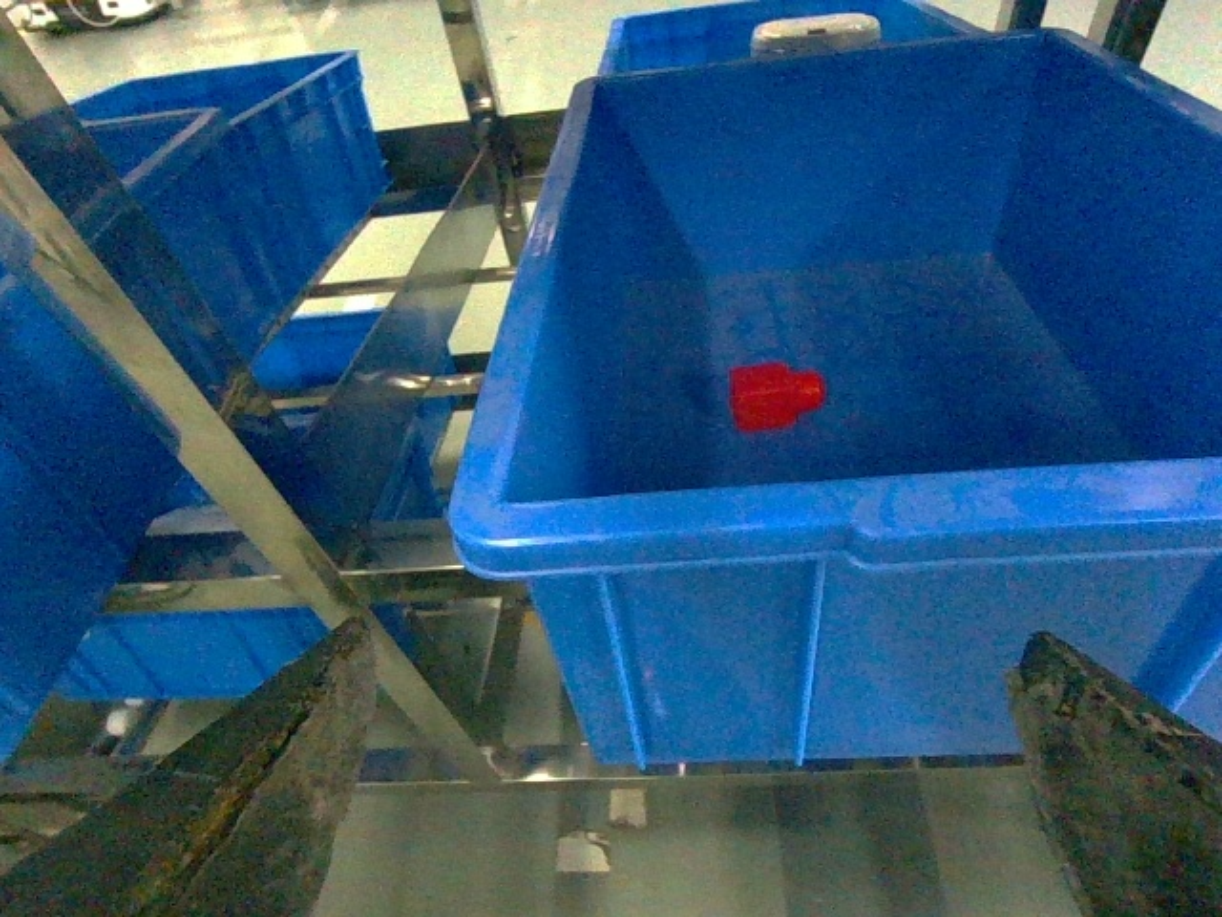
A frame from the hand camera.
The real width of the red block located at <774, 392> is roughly 4.5 centimeters.
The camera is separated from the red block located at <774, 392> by 50.3 centimeters.
